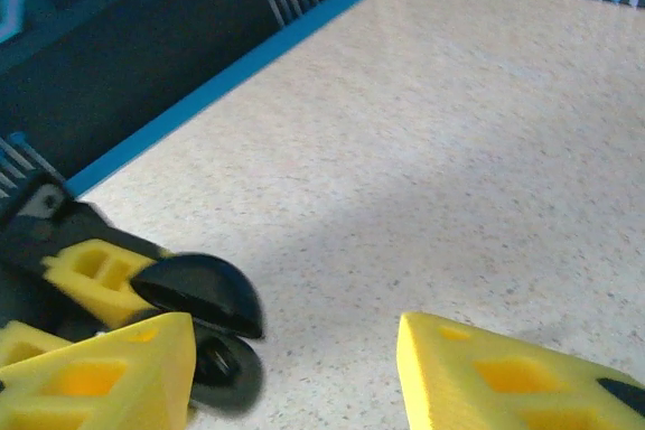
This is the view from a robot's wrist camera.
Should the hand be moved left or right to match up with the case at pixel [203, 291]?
left

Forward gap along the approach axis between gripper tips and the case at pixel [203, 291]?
about 1.2 inches

